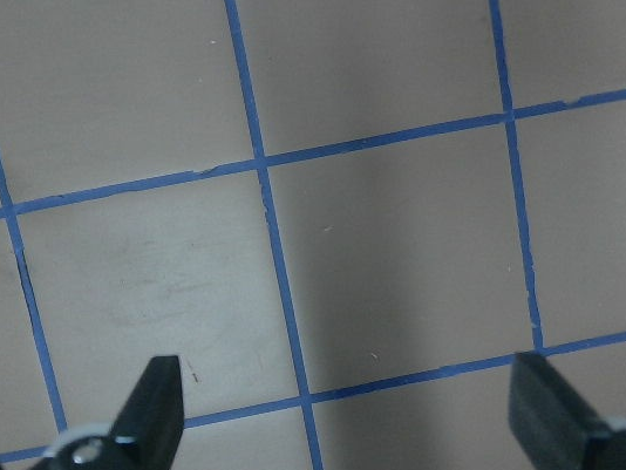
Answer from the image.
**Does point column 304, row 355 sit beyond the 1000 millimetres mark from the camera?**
no

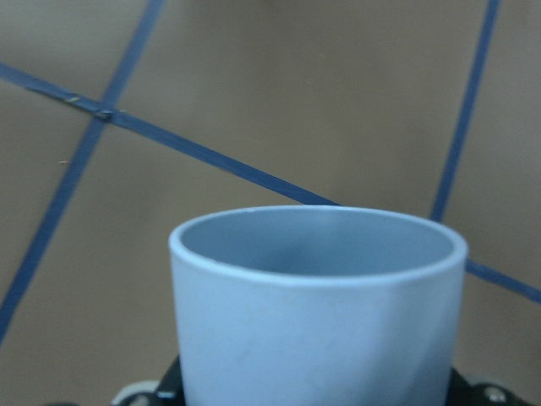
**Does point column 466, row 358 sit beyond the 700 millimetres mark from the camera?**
no

